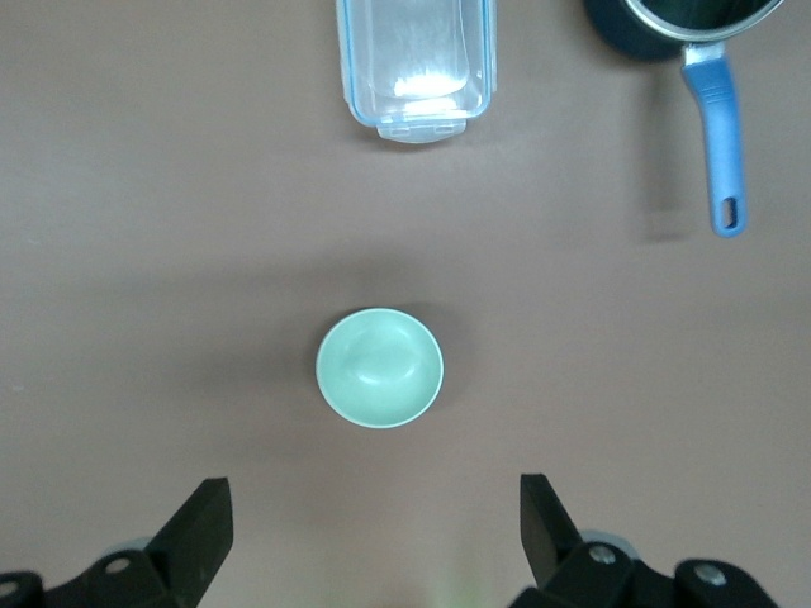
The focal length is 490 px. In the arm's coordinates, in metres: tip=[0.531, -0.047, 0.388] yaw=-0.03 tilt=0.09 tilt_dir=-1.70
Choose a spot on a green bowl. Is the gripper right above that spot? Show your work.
Green bowl: at (378, 364)
Spot straight below the gripper: (398, 285)
Error right in the picture: about -0.025 m
Error up in the picture: about -0.091 m
Picture right, in the arm's axes = (cos(yaw), sin(yaw)) = (cos(-0.03), sin(-0.03)) = (1.000, -0.030)
Picture up, in the arm's axes = (-sin(yaw), cos(yaw)) = (0.030, 1.000)
Move = error right * picture right + error up * picture up = -0.025 * (1.000, -0.030) + (-0.091) * (0.030, 1.000) = (-0.028, -0.090) m
Goal = tip + move = (0.531, -0.047) + (-0.028, -0.090) = (0.503, -0.137) m
Distance to move = sqrt((-0.028)^2 + (-0.090)^2) = 0.094 m
Lined up (within 0.02 m)? 0.094 >= 0.02, so no
